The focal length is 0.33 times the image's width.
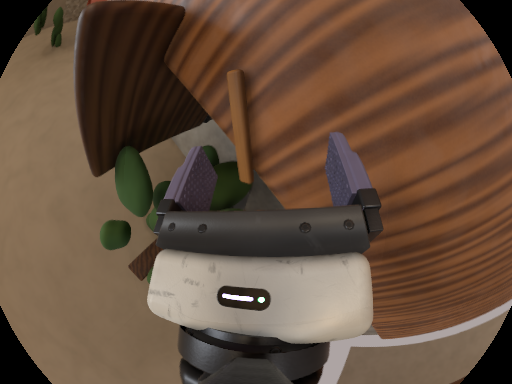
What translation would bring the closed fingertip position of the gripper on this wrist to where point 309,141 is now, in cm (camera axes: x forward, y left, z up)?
(5.4, -5.4, 3.0)

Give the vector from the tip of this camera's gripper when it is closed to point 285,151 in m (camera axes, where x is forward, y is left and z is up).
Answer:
(0.077, -0.029, 0.023)

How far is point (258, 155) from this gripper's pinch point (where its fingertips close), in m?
0.10

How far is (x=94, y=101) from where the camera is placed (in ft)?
0.50

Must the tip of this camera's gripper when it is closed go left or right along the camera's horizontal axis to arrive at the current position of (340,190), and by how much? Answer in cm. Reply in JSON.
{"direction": "right", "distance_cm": 4.2}

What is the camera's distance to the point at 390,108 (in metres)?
0.12

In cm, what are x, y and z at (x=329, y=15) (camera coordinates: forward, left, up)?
(8.8, -7.3, 17.4)

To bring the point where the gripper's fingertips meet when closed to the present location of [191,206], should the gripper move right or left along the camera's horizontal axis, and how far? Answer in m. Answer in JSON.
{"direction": "left", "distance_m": 0.051}

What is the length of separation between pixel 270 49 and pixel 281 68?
0.089 feet

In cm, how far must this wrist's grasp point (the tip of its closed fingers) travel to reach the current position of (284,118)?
8.2

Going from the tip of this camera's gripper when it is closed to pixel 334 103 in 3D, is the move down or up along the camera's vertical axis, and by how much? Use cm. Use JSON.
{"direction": "up", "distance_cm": 6.3}

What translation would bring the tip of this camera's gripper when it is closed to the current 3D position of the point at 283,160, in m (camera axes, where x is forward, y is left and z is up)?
(0.085, -0.028, 0.013)

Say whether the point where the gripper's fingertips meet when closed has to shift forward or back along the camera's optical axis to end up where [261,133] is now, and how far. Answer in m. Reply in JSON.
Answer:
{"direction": "forward", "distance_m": 0.079}

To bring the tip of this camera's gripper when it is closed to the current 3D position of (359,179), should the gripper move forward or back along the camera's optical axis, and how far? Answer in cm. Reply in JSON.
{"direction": "back", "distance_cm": 5.2}

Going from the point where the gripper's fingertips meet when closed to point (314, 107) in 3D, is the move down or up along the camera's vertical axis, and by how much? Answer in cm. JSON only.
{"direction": "up", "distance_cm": 6.3}

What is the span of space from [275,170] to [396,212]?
0.582 ft

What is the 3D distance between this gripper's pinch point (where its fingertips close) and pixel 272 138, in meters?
0.09

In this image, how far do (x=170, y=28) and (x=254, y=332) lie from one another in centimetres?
34.1

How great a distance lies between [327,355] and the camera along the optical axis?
3.9cm

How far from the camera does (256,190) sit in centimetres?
137.5
